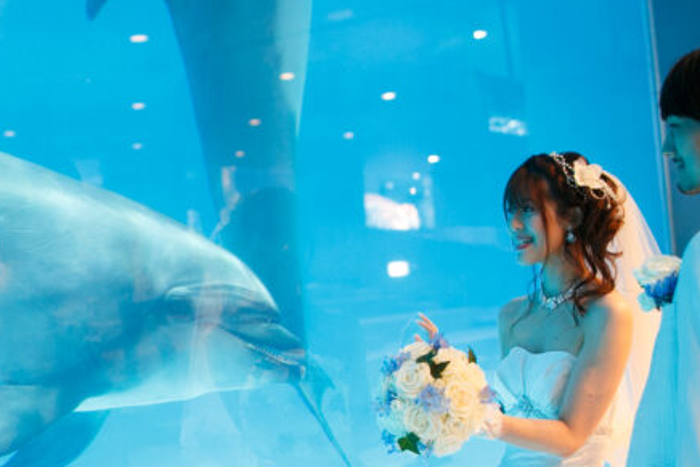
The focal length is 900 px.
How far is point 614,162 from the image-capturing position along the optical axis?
24.6 ft

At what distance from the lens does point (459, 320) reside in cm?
454

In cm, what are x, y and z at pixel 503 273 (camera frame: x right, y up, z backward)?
(81, -22, -488)

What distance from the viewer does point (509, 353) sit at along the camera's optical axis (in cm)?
274

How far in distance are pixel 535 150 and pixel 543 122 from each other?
15.7 inches

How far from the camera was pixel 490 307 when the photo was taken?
474 centimetres

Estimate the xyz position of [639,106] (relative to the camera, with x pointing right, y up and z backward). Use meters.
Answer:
(2.49, 1.09, -8.08)

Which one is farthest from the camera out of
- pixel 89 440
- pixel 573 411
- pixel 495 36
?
pixel 495 36

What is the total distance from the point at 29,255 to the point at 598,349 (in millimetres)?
1801

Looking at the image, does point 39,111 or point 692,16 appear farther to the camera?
point 692,16

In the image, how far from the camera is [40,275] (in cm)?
294

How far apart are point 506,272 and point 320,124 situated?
1462 mm

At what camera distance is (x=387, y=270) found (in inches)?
168

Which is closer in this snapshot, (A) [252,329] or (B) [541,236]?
(B) [541,236]

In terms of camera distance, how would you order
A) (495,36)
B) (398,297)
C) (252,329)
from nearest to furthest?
(252,329) → (398,297) → (495,36)

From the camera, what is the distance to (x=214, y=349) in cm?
338

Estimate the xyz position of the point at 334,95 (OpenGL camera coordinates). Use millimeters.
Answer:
(-76, 633, -4190)

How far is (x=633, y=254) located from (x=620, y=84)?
489 centimetres

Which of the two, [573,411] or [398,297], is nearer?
[573,411]

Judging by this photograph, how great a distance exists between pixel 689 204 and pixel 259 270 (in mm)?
5785

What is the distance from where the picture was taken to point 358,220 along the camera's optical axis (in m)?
4.17

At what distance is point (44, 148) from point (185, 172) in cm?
57

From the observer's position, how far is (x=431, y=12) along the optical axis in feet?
15.8
